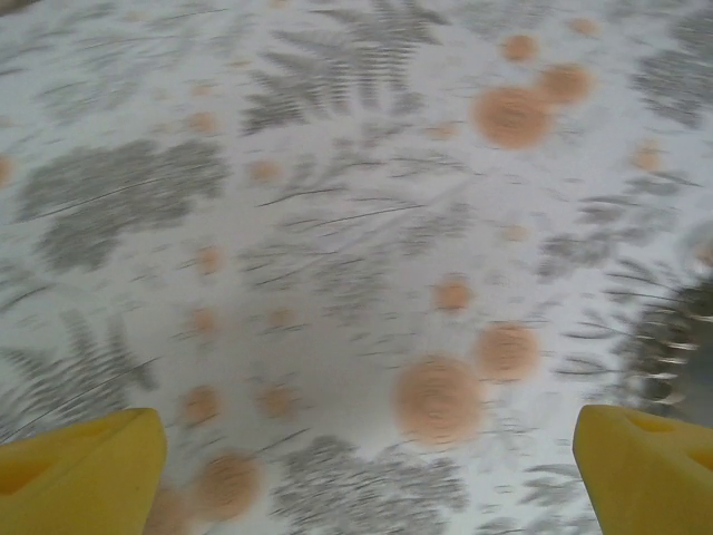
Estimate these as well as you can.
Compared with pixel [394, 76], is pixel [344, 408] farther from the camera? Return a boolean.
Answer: False
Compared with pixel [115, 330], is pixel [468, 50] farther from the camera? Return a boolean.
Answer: True
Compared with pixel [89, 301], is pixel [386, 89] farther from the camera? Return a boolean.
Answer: True
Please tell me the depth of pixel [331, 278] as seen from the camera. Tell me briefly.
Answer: Roughly 0.233 m.
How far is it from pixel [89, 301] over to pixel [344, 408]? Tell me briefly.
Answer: Roughly 0.154 m in a straight line.
